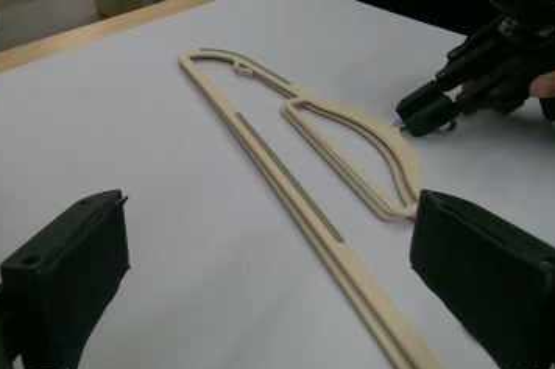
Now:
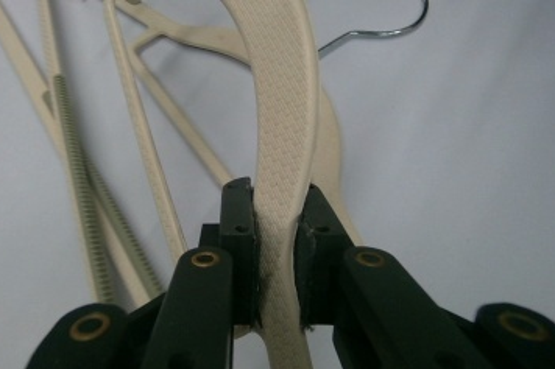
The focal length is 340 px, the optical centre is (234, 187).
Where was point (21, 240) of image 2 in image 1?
[215, 185]
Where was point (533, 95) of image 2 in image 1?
[514, 173]
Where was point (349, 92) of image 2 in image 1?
[414, 153]
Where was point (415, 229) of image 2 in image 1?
hidden
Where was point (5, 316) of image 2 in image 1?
[207, 221]
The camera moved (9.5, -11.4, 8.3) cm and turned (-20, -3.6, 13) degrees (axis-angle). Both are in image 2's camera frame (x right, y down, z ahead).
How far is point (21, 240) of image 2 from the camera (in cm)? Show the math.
Same point in image 1: (215, 185)
Lens distortion: small
Without the rotation = (215, 185) rotated by (20, 3.6, -13) degrees = (222, 64)
Shift in x = 222 - 21 = 201 px
Pixels from centre = 222 - 234 = -12 px
Depth = (focal length · move right - pixels from centre · move ahead) / shift = (340 · 9.5 - (-12) · 8.3) / 201 = (3230 - (-99.6)) / 201 = 3329.6 / 201 = 16.6 cm
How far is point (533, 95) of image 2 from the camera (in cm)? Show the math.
Same point in image 1: (514, 173)
Lens distortion: small
Without the rotation = (514, 173) rotated by (20, 3.6, -13) degrees = (562, -38)
Shift in y = -38 - 95 = -133 px
Pixels from centre = -38 - 187 = -225 px
Depth = (focal length · move down - pixels from centre · move ahead) / shift = (340 · (-11.4) - (-225) · 8.3) / (-133) = (-3876 - (-1867.5)) / (-133) = -2008.5 / (-133) = 15.1 cm
